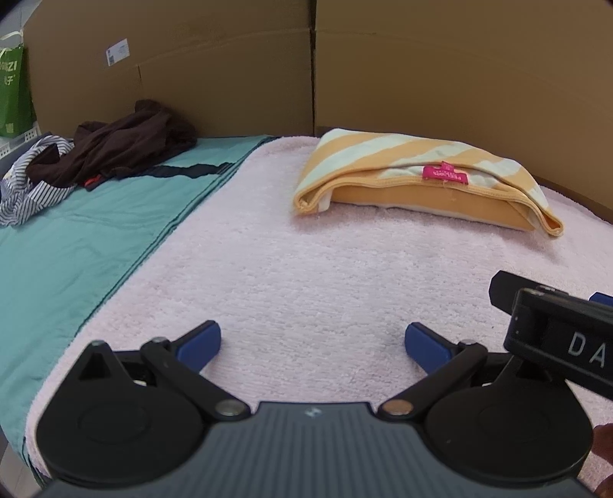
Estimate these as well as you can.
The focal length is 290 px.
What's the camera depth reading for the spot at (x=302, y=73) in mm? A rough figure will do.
350 millimetres
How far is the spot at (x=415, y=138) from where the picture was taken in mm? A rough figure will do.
287 millimetres
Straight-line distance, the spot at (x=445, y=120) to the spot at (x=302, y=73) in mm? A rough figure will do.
212 millimetres
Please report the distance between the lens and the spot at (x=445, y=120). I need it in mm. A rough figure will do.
325 millimetres
